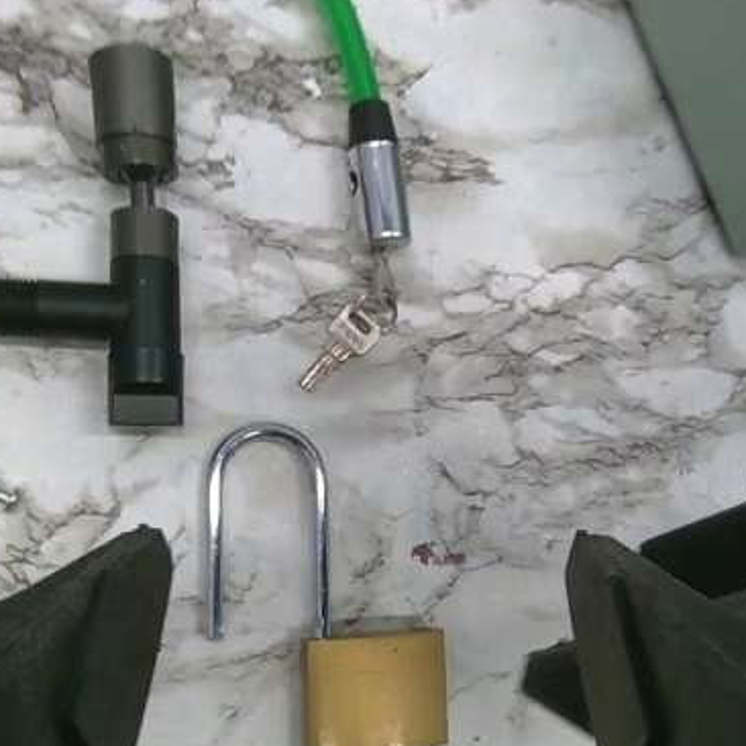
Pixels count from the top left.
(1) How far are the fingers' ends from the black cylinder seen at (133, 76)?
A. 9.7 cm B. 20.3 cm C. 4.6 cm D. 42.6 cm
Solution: B. 20.3 cm
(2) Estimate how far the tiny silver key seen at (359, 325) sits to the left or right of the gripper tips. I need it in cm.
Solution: left by 1.1 cm
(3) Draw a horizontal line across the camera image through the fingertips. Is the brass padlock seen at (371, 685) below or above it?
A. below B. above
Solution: A. below
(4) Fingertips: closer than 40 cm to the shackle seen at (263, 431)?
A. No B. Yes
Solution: B. Yes
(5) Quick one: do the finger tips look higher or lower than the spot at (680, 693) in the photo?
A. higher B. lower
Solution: A. higher
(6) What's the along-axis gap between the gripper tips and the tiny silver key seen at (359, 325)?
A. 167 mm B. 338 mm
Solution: A. 167 mm
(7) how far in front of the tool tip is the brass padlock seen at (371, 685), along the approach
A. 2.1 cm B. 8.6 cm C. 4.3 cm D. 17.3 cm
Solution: C. 4.3 cm
